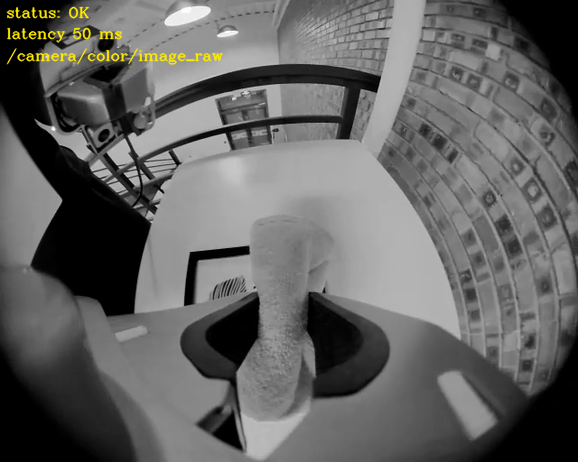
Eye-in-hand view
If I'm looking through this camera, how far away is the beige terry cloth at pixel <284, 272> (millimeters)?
94

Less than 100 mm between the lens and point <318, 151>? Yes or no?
no

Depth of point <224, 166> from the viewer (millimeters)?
314

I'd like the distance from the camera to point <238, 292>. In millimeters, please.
175

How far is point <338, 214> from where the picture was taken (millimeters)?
230

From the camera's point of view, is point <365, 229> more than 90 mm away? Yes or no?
yes

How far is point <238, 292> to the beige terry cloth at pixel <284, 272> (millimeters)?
122

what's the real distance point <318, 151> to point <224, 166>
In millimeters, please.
250

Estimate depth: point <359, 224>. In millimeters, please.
219

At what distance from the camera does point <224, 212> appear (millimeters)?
238

